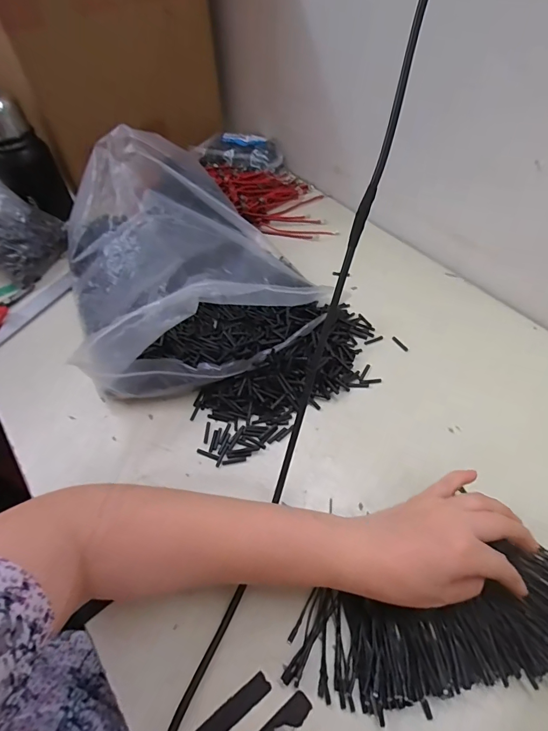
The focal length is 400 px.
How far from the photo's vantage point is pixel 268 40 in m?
0.625

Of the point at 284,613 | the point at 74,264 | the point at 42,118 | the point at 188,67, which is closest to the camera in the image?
the point at 284,613

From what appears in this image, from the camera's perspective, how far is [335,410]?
0.453 meters

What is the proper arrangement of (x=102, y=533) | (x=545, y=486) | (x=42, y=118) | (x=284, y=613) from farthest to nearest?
(x=42, y=118), (x=545, y=486), (x=284, y=613), (x=102, y=533)

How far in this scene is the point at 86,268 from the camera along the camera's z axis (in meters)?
0.548

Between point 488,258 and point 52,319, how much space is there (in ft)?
1.922

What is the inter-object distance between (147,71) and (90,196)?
266mm

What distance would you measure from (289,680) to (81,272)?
52.3 cm

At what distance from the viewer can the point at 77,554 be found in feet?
0.884

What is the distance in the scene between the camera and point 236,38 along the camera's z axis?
25.80 inches

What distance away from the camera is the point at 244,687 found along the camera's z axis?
310 mm

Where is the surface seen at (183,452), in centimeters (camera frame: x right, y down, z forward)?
(-9.5, 9.2, 42.7)

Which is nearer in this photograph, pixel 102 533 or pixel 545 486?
pixel 102 533

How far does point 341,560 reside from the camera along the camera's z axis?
29.6 cm

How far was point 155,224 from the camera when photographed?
1.764 ft

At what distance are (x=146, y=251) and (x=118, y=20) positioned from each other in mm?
371

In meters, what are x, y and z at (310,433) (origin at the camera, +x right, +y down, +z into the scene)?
(0.039, 0.073, 0.433)

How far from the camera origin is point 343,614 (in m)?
0.331

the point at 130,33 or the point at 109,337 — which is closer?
the point at 109,337

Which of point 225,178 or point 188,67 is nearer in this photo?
point 225,178

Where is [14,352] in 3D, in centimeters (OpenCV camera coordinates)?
(-33.4, -1.7, 51.8)

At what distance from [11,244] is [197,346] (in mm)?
313

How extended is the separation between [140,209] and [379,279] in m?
0.352
